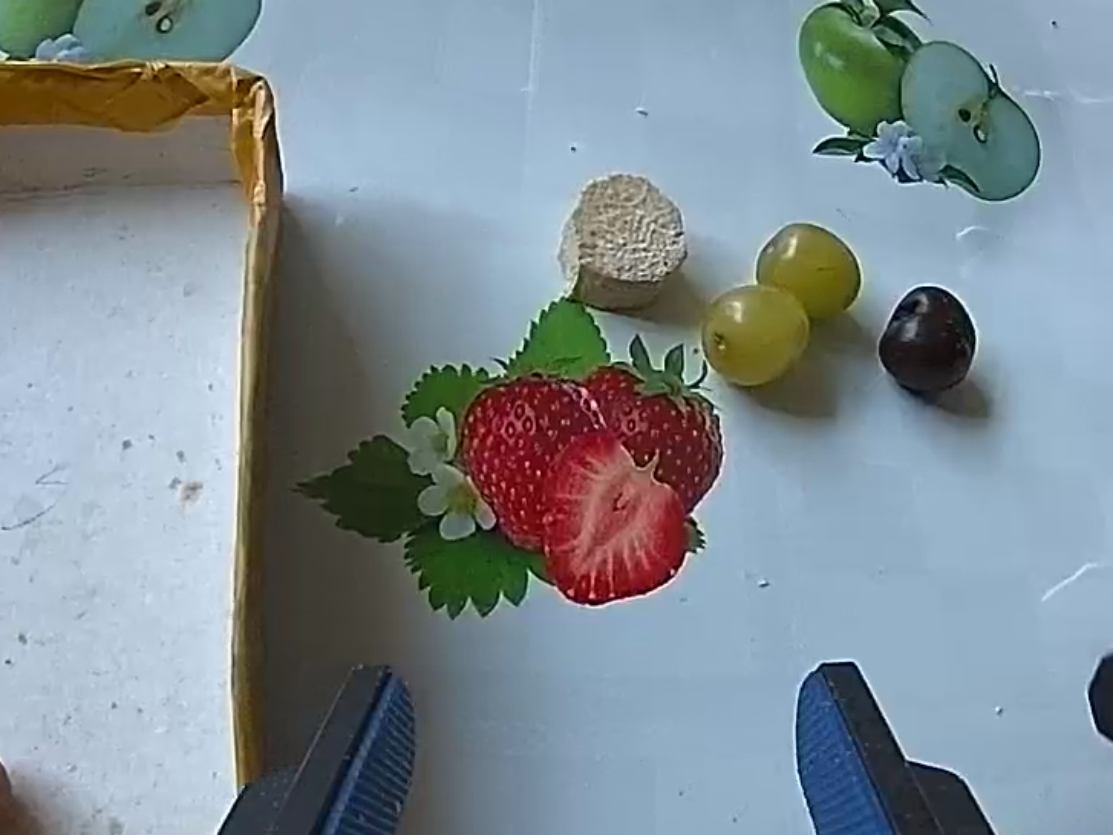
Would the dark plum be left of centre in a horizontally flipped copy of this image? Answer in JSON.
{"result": "yes"}
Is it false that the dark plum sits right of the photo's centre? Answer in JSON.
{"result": "no"}
